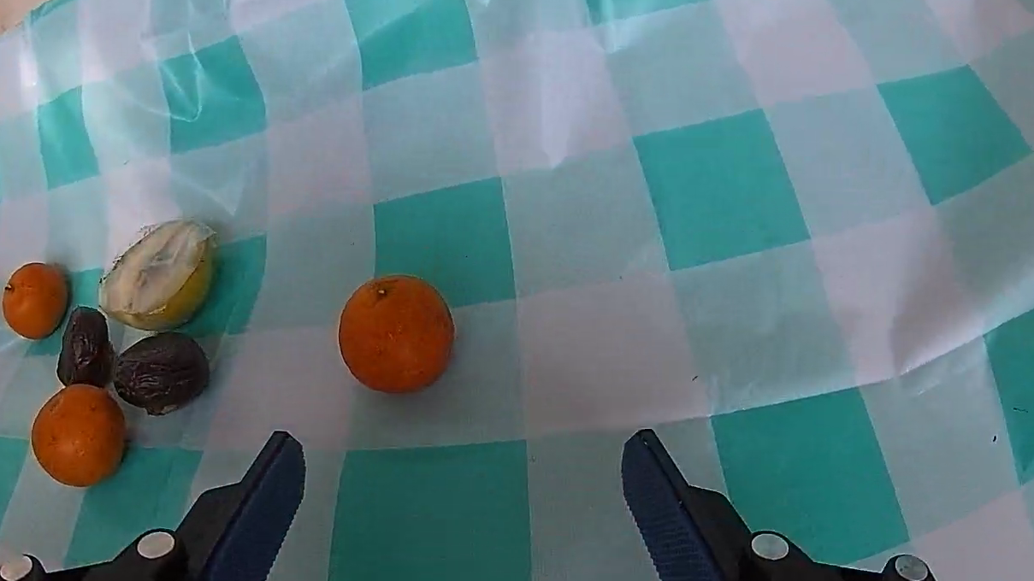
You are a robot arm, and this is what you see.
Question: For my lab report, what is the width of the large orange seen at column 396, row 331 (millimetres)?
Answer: Something like 36 millimetres.

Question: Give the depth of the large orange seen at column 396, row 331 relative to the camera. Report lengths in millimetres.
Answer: 157 millimetres or so.

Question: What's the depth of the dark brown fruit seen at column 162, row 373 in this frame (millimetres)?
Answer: It's roughly 166 millimetres from the lens.

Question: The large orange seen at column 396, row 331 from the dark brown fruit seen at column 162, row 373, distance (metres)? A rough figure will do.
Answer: About 0.09 metres, straight-line.

